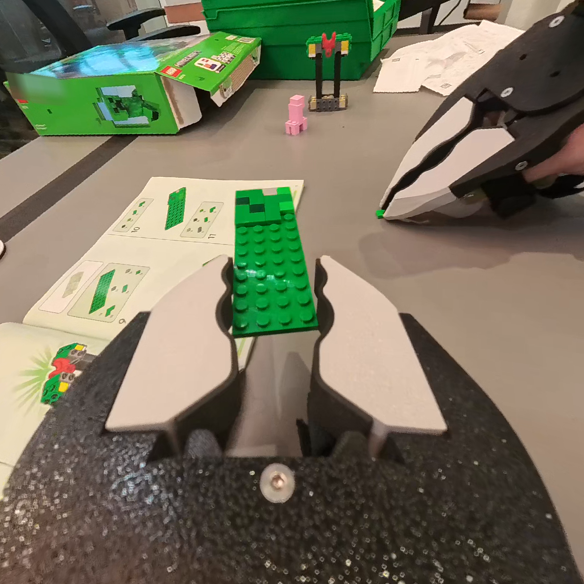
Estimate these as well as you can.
Estimate the camera's range to the point at (523, 119).
A: 17.6 cm B: 30.7 cm C: 53.3 cm
A
If you measured straight from the point at (509, 310) to the point at (509, 12) with a ruler, what would you get?
A: 397.2 cm B: 220.5 cm
A
Tell me how far it is between the point at (221, 263) and the point at (238, 278). (Unit: centimetres)
1.1 cm
Find the depth of the point at (238, 278).
A: 8.2 cm B: 12.3 cm
B
I'm wondering how far the point at (420, 240) is from the point at (106, 261).
A: 26.1 cm B: 41.1 cm C: 16.6 cm
A
